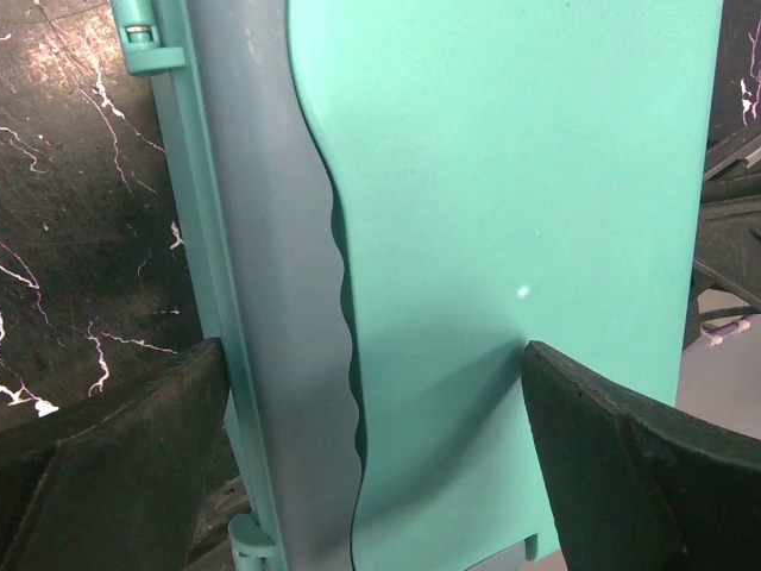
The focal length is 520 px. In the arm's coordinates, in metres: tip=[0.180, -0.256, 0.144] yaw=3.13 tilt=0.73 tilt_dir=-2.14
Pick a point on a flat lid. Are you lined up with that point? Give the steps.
Flat lid: at (505, 179)
Spot straight below the gripper: (373, 351)
Error right in the picture: about 0.024 m
Error up in the picture: about 0.050 m
Picture right, in the arm's axes = (cos(yaw), sin(yaw)) = (cos(3.13), sin(3.13)) = (-1.000, 0.012)
Picture up, in the arm's axes = (-sin(yaw), cos(yaw)) = (-0.012, -1.000)
Move = error right * picture right + error up * picture up = 0.024 * (-1.000, 0.012) + 0.050 * (-0.012, -1.000) = (-0.025, -0.050) m
Goal = tip + move = (0.180, -0.256) + (-0.025, -0.050) = (0.155, -0.306) m
Distance to move = sqrt((-0.025)^2 + (-0.050)^2) = 0.056 m
Lined up (within 0.02 m)? 0.056 >= 0.02, so no
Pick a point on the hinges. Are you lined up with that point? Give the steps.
Hinges: at (138, 30)
Spot straight below the gripper: (373, 351)
Error right in the picture: about -0.054 m
Error up in the picture: about 0.079 m
Picture right, in the arm's axes = (cos(yaw), sin(yaw)) = (cos(3.13), sin(3.13)) = (-1.000, 0.012)
Picture up, in the arm's axes = (-sin(yaw), cos(yaw)) = (-0.012, -1.000)
Move = error right * picture right + error up * picture up = -0.054 * (-1.000, 0.012) + 0.079 * (-0.012, -1.000) = (0.053, -0.080) m
Goal = tip + move = (0.180, -0.256) + (0.053, -0.080) = (0.233, -0.336) m
Distance to move = sqrt(0.053^2 + (-0.080)^2) = 0.096 m
Lined up (within 0.02 m)? 0.096 >= 0.02, so no
